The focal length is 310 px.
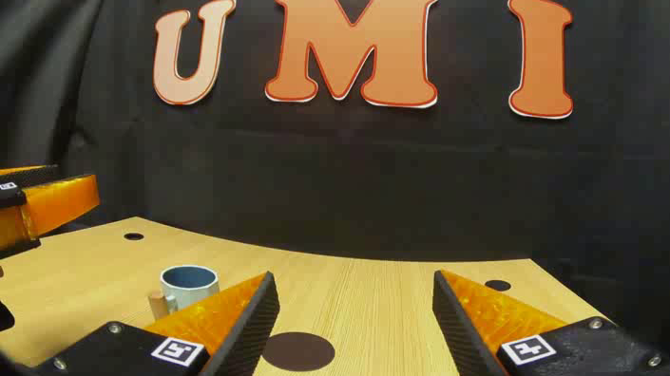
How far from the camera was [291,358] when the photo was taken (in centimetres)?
30.2

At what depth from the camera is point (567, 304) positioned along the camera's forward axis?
356 millimetres

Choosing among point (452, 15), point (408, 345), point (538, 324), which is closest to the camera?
point (538, 324)

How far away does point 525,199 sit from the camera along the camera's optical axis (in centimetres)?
52.0

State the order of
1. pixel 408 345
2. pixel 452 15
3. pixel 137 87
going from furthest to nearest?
pixel 137 87 > pixel 452 15 > pixel 408 345

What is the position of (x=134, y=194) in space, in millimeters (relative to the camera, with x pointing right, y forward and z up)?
(-628, 810, -47)

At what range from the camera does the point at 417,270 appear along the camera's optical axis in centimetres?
57.0

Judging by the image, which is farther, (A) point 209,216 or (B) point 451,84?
(A) point 209,216

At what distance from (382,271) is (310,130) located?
1.139 feet

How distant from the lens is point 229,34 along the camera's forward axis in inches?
23.76

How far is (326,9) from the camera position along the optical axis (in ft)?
1.694

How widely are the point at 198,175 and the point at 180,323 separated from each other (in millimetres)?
697

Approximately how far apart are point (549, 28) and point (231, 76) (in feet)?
2.291

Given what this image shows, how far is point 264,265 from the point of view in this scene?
562 millimetres

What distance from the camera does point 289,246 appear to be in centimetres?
69.3

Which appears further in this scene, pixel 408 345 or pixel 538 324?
pixel 408 345

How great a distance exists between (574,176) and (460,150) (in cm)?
25.7

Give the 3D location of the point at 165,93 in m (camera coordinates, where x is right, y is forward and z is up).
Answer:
(-0.469, 0.706, 0.272)

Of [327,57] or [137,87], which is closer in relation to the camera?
[327,57]

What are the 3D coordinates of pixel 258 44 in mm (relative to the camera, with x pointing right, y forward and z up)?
(-176, 587, 351)

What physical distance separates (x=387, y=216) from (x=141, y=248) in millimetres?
518

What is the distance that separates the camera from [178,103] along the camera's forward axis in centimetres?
69.7

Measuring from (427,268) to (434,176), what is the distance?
21.2cm
